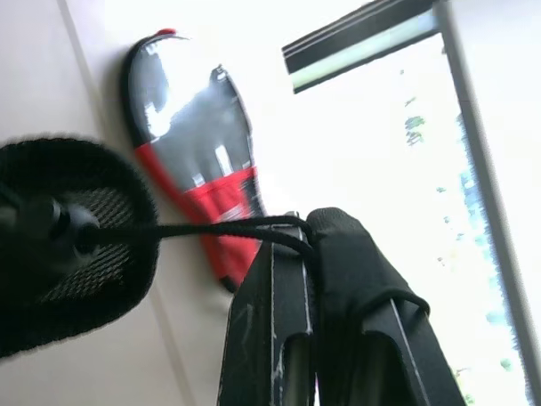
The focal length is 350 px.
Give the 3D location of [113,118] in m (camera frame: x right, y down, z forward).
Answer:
(-0.130, -0.069, 0.288)

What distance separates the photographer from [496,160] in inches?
26.89

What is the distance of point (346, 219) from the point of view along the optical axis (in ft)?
0.27

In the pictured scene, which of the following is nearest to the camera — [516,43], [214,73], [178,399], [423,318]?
[423,318]

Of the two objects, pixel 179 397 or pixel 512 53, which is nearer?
pixel 179 397

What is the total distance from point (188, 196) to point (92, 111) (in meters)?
0.10

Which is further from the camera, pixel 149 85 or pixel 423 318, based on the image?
pixel 149 85

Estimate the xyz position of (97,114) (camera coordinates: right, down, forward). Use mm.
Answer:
(-137, -70, 277)

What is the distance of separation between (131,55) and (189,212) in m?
0.15

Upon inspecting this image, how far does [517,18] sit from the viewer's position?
0.63 meters

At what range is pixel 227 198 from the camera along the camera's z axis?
37.0cm

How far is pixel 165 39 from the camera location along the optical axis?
1.136 ft

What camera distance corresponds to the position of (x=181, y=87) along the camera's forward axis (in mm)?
351

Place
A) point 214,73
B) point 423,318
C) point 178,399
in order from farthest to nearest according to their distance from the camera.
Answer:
point 214,73 → point 178,399 → point 423,318

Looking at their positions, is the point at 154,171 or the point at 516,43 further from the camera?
the point at 516,43

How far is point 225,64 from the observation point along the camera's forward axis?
0.47 metres

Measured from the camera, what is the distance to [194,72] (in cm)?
37.9

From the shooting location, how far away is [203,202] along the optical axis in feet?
1.08

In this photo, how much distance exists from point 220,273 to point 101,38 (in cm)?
23.2

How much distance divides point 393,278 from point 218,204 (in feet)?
0.97

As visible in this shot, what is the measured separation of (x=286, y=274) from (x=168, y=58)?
33.4 centimetres

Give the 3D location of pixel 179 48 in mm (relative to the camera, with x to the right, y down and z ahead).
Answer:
(-96, -162, 365)

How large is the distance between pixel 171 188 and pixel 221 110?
0.460 feet
